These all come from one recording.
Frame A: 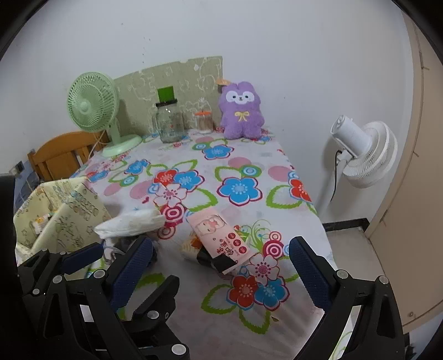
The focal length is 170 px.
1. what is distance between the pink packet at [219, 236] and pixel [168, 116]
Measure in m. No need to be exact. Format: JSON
{"result_m": 0.43}
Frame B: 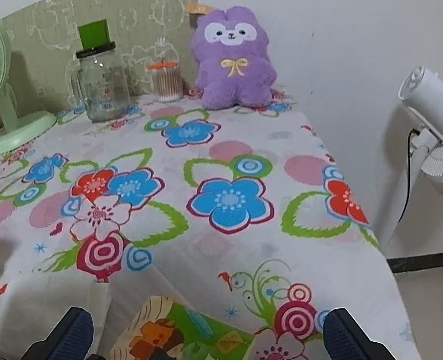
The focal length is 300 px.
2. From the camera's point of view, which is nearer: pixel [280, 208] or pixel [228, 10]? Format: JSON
{"result": "pixel [280, 208]"}
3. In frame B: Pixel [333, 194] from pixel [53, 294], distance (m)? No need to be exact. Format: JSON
{"result_m": 0.26}
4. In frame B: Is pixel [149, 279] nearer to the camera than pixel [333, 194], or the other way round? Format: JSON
{"result": "pixel [149, 279]"}
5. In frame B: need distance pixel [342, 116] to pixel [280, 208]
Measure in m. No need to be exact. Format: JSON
{"result_m": 0.49}
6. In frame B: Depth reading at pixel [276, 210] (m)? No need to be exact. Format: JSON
{"result_m": 0.26}
